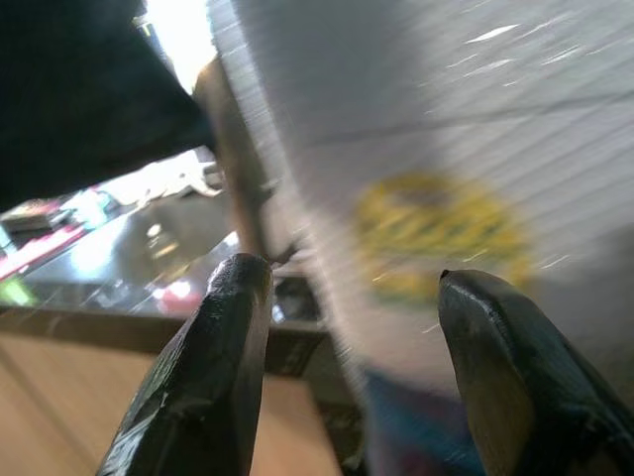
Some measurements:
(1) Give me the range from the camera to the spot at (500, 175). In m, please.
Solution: 0.166 m
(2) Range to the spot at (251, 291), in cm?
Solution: 7.9 cm
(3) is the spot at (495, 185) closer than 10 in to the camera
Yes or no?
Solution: Yes
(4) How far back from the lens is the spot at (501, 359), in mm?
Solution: 69 mm
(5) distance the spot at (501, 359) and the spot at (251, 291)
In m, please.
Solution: 0.047 m
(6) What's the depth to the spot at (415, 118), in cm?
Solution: 17.1 cm
